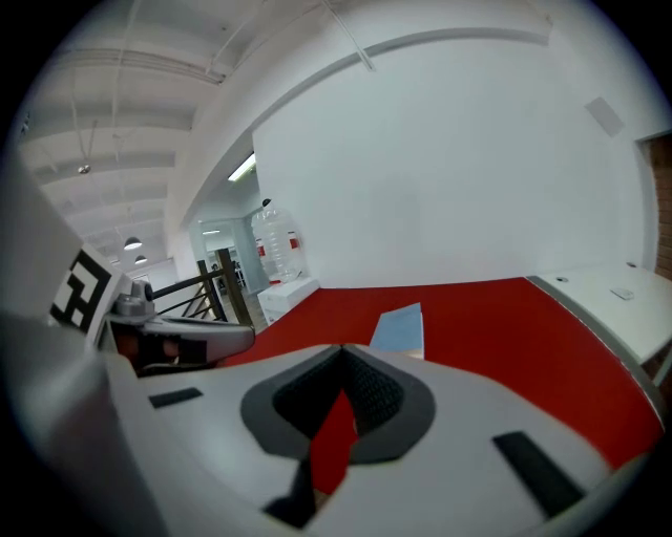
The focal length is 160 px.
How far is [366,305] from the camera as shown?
696 millimetres

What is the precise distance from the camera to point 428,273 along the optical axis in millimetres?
733

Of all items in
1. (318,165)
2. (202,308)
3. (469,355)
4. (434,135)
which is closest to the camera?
(469,355)

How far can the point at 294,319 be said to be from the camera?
711 mm

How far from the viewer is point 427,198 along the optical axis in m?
0.650

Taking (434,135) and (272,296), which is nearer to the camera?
(434,135)

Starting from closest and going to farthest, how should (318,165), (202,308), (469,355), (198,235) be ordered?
(469,355) < (318,165) < (202,308) < (198,235)

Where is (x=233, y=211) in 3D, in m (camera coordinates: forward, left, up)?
(3.896, 2.997, 1.595)

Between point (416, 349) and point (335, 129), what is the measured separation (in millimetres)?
1098

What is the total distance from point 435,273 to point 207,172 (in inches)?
98.13

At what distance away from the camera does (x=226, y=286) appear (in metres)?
1.930

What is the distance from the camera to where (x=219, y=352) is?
4.31 inches

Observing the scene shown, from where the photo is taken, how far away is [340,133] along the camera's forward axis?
0.740 m

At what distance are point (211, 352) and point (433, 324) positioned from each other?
551 millimetres

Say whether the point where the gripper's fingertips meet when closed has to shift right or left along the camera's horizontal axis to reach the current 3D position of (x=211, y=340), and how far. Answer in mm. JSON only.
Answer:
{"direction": "left", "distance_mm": 100}

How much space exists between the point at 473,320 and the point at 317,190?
978mm

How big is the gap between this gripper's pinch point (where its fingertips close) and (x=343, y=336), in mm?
450

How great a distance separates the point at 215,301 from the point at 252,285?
3011mm

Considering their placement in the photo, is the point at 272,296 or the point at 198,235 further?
the point at 198,235

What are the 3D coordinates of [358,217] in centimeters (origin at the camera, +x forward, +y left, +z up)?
(83.1, -10.5, 26.8)

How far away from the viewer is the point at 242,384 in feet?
0.160

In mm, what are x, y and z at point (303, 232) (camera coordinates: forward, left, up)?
(1021, 232, 232)

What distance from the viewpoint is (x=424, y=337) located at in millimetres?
412

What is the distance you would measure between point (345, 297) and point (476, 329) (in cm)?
59.8

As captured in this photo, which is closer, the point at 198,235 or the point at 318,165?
the point at 318,165

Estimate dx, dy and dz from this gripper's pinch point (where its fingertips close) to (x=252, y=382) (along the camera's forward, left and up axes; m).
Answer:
(-0.055, 0.029, 0.006)

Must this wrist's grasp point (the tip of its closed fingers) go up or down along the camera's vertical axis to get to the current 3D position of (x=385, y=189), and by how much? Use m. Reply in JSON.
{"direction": "up", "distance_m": 0.442}
